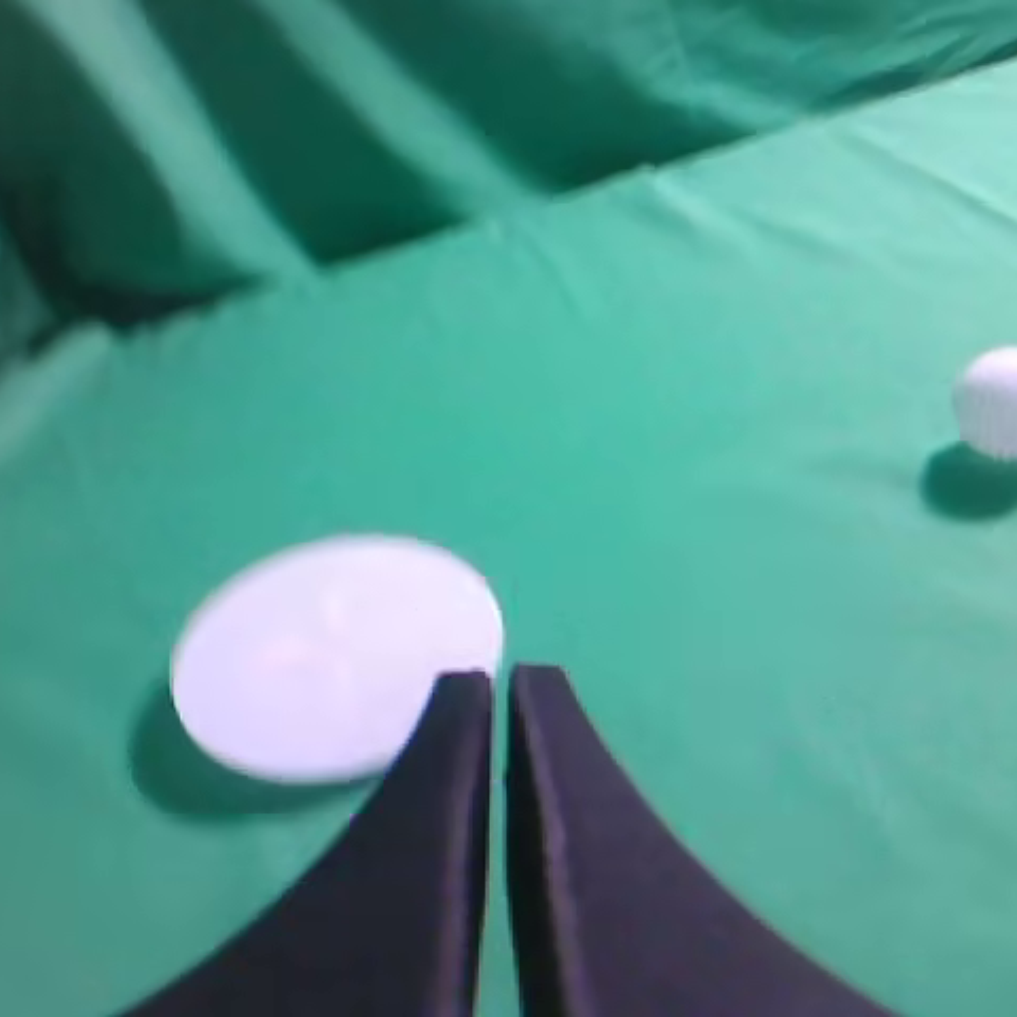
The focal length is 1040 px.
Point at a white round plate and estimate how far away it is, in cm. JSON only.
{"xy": [318, 647], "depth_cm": 38.0}
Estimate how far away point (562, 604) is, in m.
0.378
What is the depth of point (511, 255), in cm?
66.0
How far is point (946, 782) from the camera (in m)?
0.283
